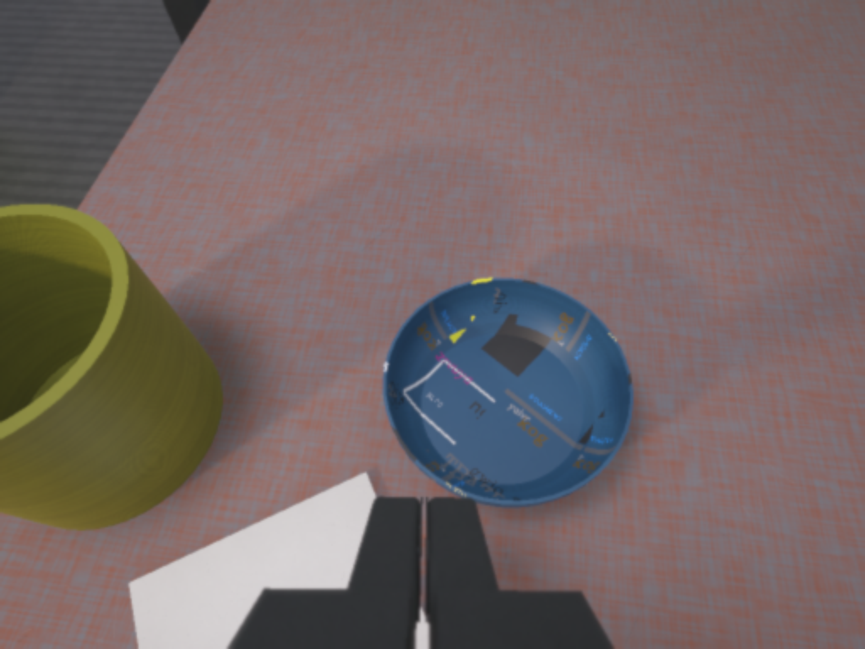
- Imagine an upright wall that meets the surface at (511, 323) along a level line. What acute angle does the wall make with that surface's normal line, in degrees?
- 46°
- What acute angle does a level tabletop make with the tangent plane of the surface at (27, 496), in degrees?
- 90°
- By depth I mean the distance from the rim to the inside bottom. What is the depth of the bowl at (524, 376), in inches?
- 1 inch
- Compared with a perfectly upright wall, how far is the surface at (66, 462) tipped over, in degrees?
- 0°
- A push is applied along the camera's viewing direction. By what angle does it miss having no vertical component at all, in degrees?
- 58°
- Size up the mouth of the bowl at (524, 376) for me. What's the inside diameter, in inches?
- 4 inches
